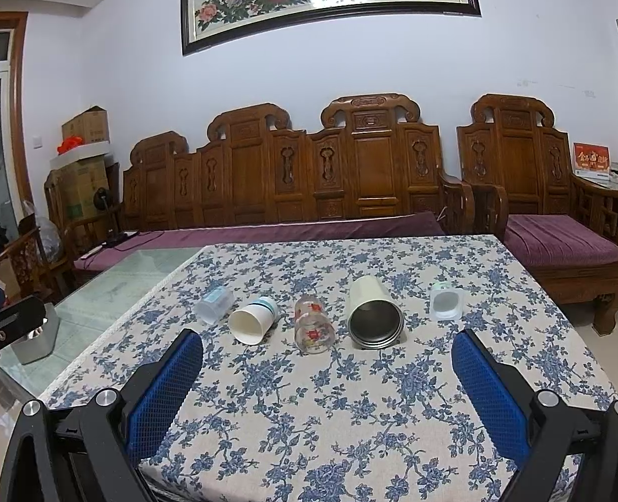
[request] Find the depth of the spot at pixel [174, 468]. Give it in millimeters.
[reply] 289 mm
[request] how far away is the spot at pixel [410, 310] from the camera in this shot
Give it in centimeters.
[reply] 56.7 cm
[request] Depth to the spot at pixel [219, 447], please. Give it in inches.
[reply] 12.8 in
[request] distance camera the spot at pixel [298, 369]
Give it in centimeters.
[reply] 45.9 cm
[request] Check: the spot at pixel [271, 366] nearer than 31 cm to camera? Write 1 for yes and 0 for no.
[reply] 0
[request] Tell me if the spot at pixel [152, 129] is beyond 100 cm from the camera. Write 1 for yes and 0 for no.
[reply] 1
